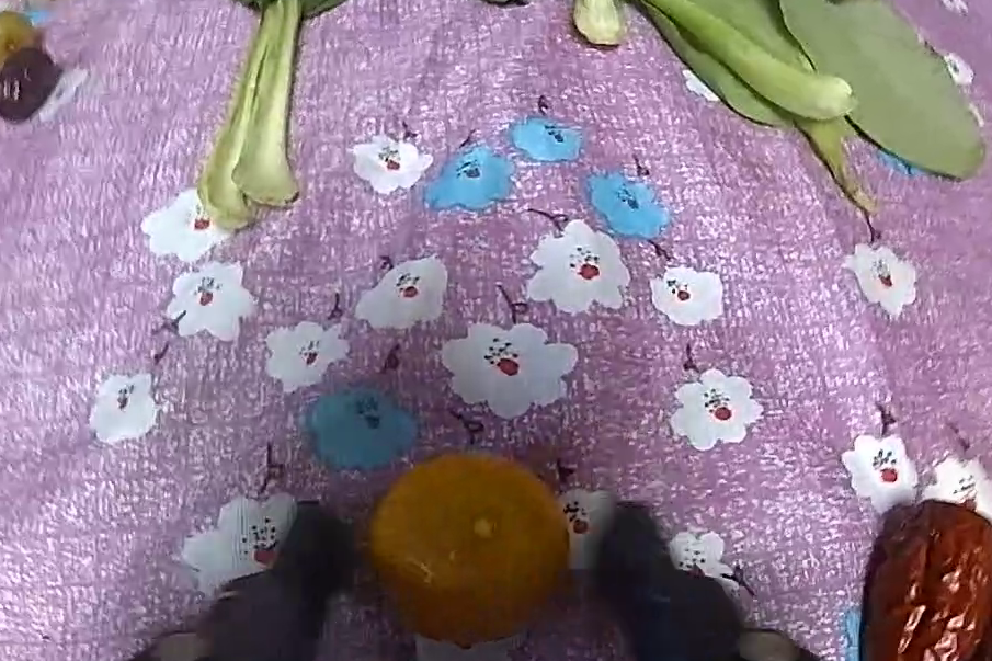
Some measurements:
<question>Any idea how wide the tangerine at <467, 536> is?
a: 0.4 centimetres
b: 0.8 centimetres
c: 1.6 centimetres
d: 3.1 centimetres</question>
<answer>d</answer>
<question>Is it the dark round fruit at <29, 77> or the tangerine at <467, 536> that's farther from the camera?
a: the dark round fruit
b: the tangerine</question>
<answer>a</answer>
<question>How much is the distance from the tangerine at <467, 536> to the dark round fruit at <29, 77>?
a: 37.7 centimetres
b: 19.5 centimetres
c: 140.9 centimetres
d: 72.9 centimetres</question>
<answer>b</answer>
